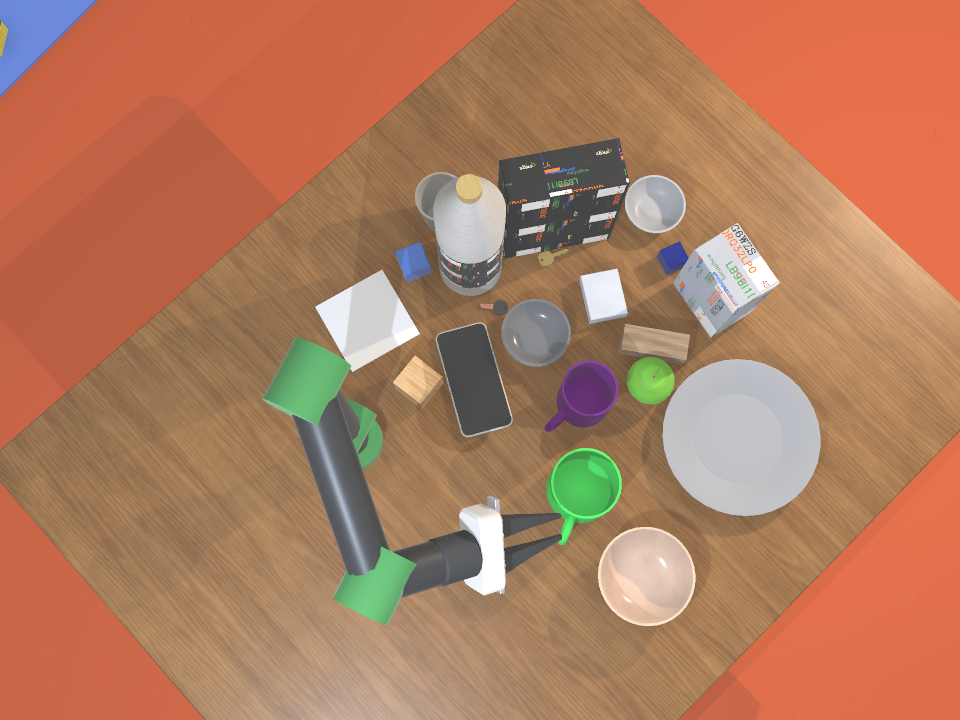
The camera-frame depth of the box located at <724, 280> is 1.4 meters.
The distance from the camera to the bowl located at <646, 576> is 1.5 meters.
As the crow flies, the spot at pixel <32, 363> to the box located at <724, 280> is 1.5 meters.
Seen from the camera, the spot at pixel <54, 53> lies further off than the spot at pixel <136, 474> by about 0.9 meters.
